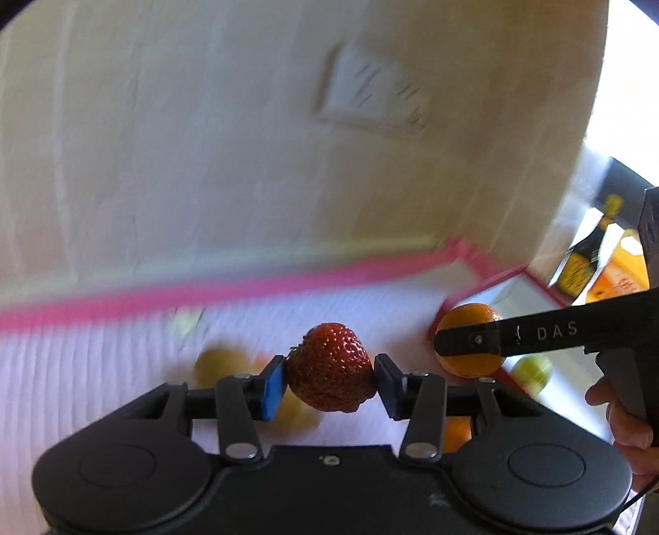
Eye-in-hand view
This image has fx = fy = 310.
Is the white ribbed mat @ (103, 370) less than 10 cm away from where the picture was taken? no
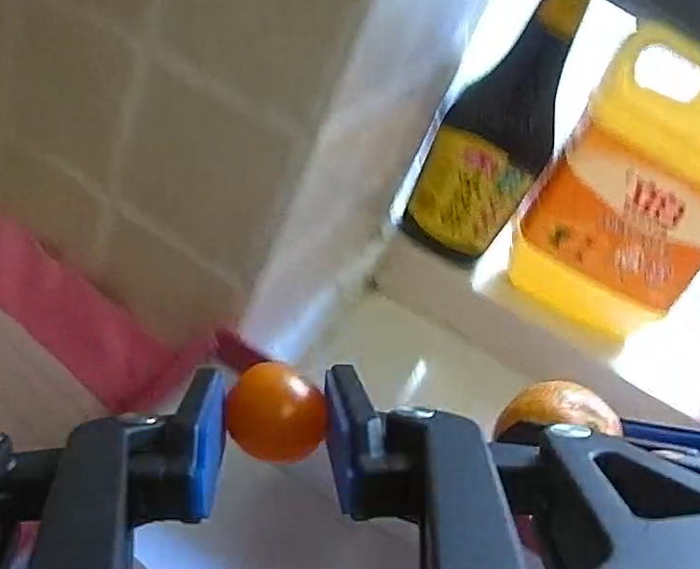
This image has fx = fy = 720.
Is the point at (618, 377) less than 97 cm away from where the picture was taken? yes
